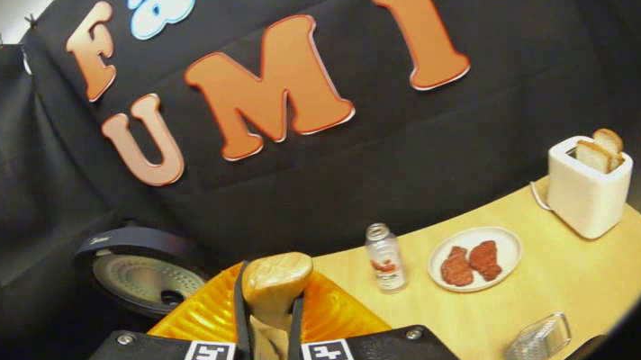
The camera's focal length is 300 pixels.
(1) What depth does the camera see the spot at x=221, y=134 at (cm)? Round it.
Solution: 72
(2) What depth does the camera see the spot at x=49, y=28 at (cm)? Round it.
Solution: 57
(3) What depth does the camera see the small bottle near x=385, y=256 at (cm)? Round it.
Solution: 52
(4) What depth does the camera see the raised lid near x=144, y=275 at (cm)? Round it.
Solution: 35
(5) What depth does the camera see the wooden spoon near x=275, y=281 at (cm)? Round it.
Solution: 11
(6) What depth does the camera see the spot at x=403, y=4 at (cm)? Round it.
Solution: 55
